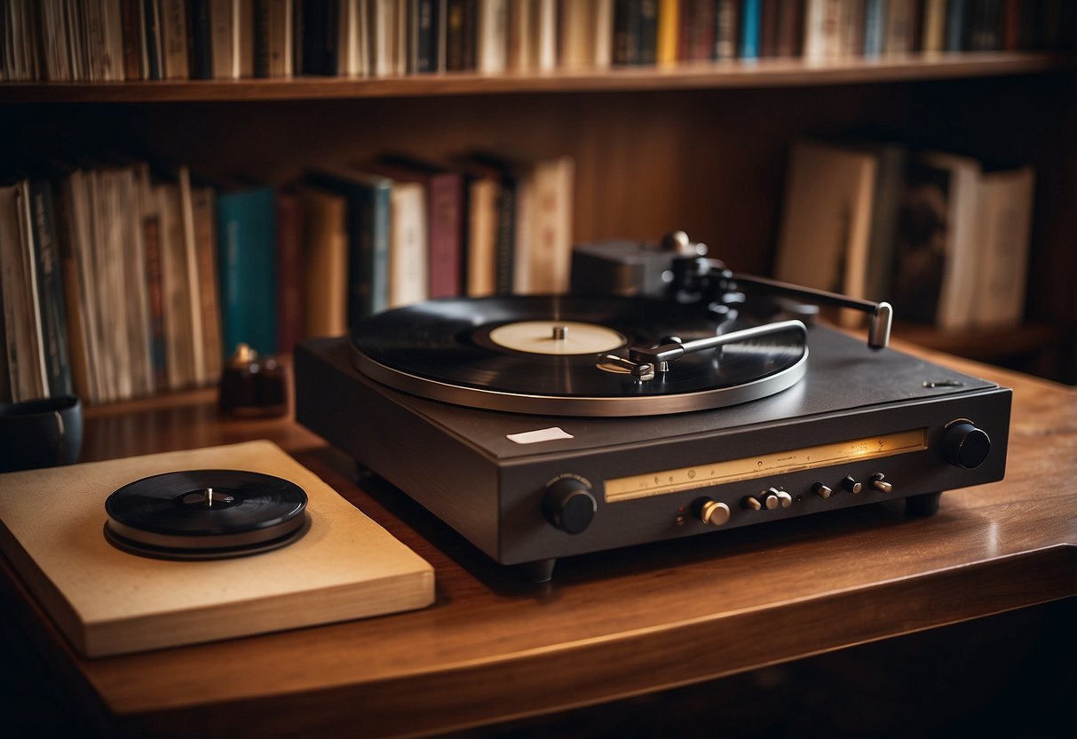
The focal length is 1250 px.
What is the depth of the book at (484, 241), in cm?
166.7
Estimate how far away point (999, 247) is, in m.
1.956
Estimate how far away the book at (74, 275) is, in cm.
137.3
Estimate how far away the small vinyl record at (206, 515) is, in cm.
94.5
